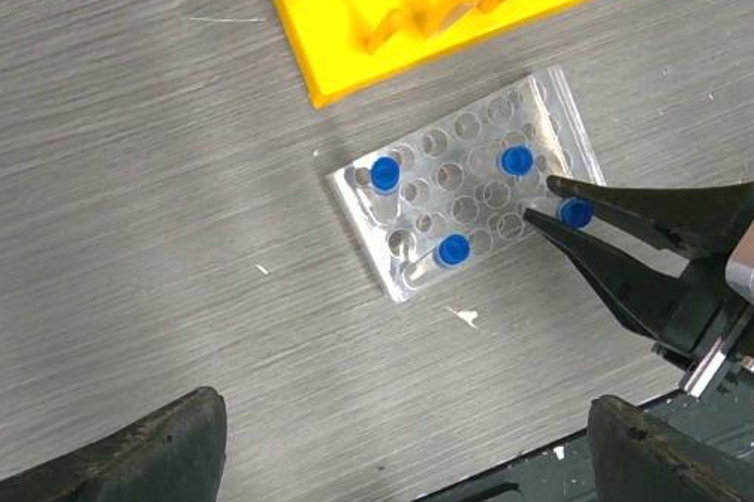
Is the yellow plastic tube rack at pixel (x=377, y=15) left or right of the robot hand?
left
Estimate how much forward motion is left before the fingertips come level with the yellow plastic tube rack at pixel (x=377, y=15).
about 24.6cm
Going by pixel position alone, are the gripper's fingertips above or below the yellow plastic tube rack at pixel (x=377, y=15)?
below
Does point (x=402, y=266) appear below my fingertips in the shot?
no
